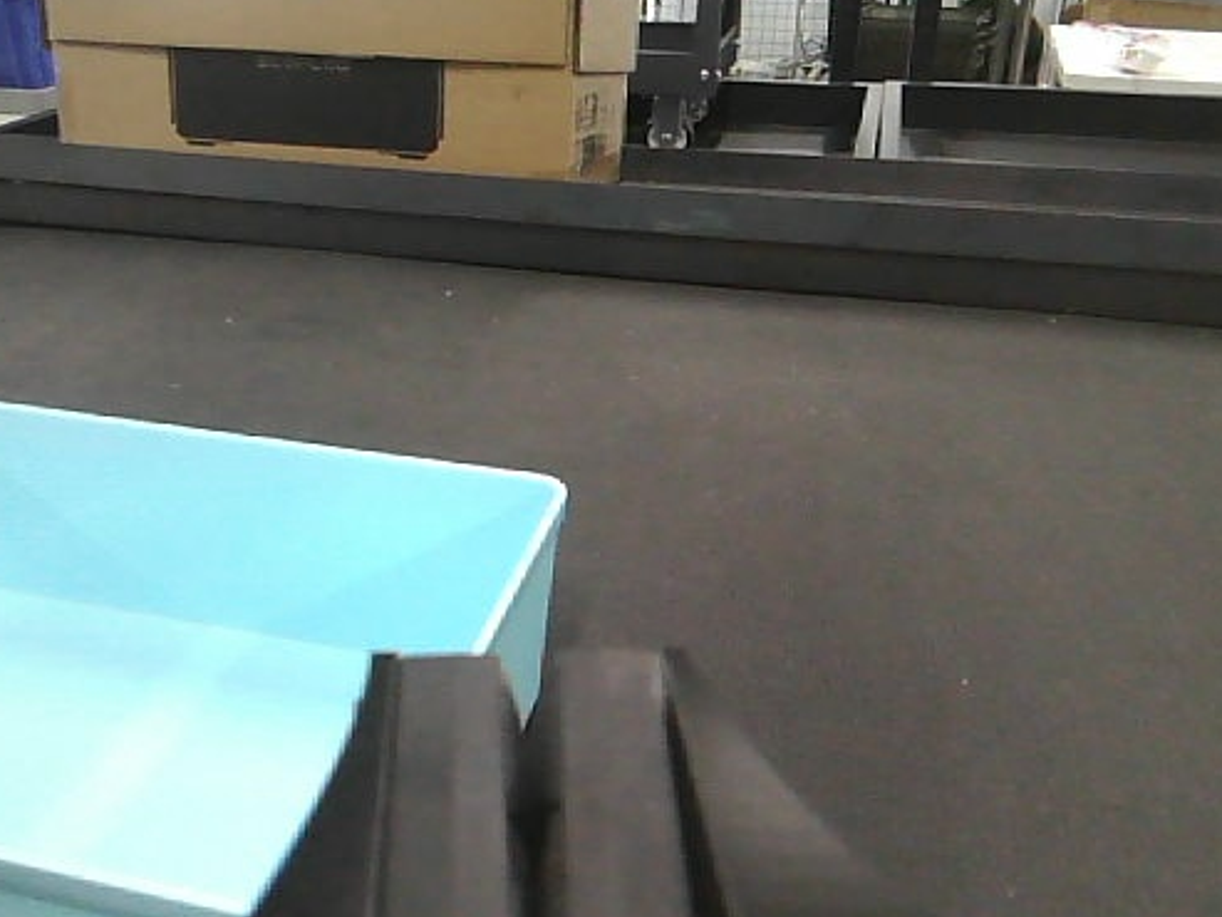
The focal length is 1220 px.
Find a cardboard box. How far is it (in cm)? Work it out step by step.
Location: (390, 26)
Endpoints: (47, 19), (634, 35)
Apparent size = √((634 − 47)² + (35 − 19)²) = 587 px
Physical size ≈ 50.6 cm
Depth = focal length × physical size ÷ apparent size = 1220 × 50.6 ÷ 587 = 105.2 cm
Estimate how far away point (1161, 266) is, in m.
0.875
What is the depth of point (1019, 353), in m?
0.845
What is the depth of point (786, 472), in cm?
69.8
